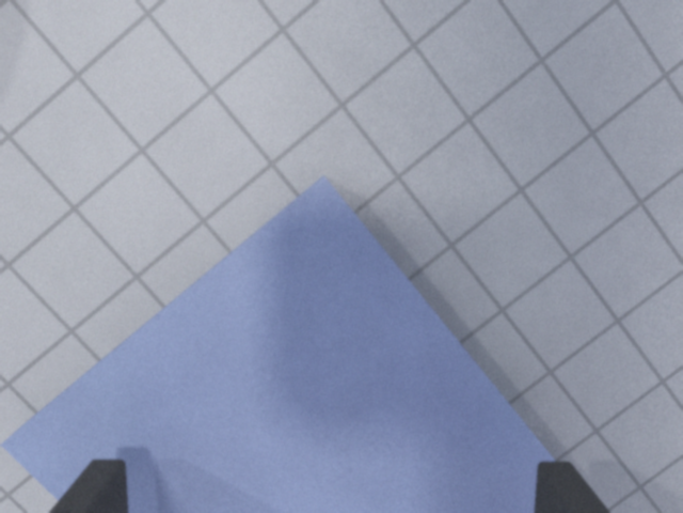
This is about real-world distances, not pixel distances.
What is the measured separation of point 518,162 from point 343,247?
3.9cm

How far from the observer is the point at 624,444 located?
12.1cm

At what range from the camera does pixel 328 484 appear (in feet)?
0.362

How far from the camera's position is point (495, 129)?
4.24 inches

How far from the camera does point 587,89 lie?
107mm

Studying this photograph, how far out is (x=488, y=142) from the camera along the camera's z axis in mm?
108

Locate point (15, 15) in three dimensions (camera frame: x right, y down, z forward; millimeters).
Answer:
(-59, -44, 101)

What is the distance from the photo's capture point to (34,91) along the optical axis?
4.06 inches

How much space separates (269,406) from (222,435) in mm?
11

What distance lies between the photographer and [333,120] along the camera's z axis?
0.106 metres

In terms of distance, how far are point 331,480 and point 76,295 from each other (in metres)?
0.063

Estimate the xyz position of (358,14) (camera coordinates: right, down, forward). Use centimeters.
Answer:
(0.3, -4.5, 10.3)

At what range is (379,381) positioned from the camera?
10.7 centimetres

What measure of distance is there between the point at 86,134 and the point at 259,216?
0.036 metres
